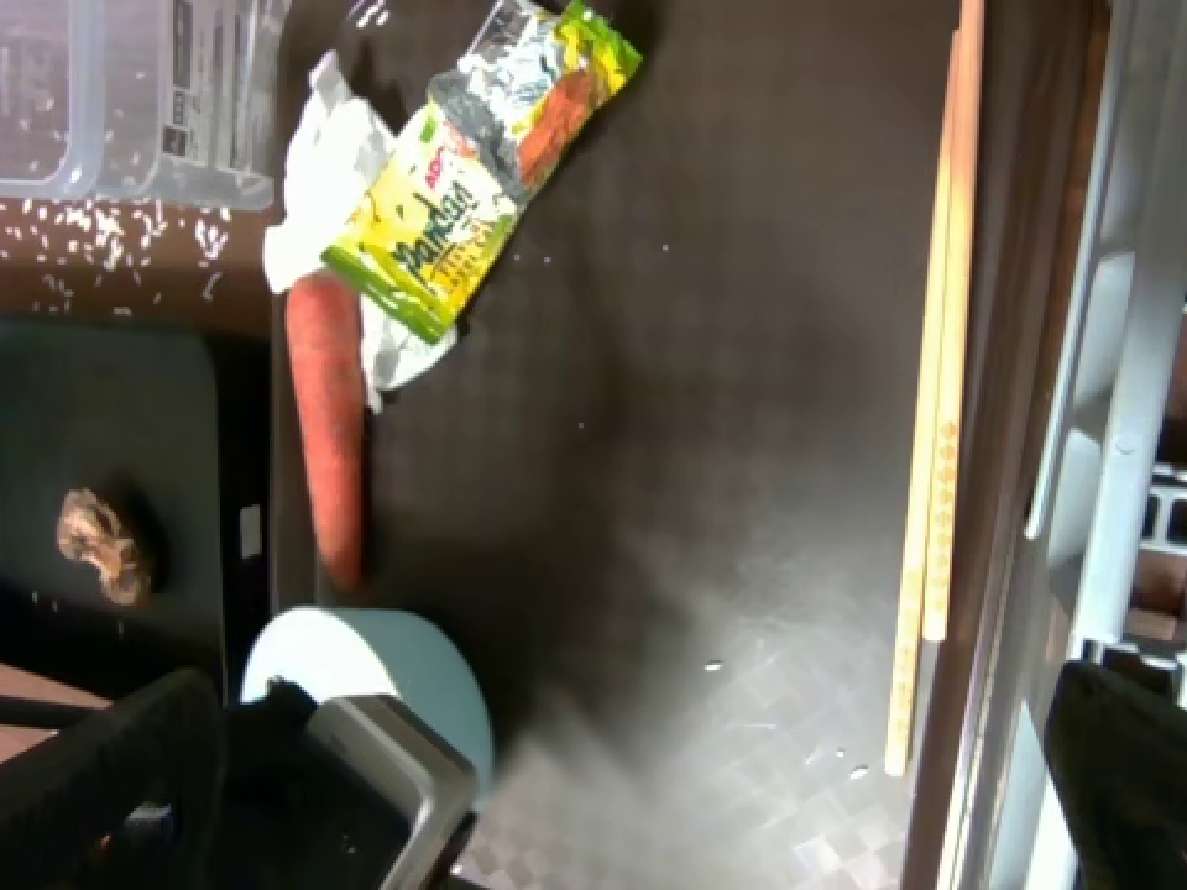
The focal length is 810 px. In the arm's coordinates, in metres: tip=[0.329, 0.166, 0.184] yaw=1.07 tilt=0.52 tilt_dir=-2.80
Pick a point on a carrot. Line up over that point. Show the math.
Carrot: at (320, 305)
Spot straight below the gripper: (866, 497)
Offset right in the image ≈ -0.210 m
Offset up in the image ≈ 0.067 m
Image right, in the arm's axes = (cos(yaw), sin(yaw)) = (cos(1.07), sin(1.07)) = (0.480, 0.877)
Image up, in the arm's axes = (-sin(yaw), cos(yaw)) = (-0.877, 0.480)
Move = offset right * image right + offset up * image up = -0.210 * (0.480, 0.877) + 0.067 * (-0.877, 0.480) = (-0.160, -0.152) m
New position = tip + move = (0.329, 0.166) + (-0.160, -0.152) = (0.169, 0.014) m
Length of the move = sqrt((-0.160)^2 + (-0.152)^2) = 0.221 m
Already lined up (within 0.02 m)? 0.221 >= 0.02, so no
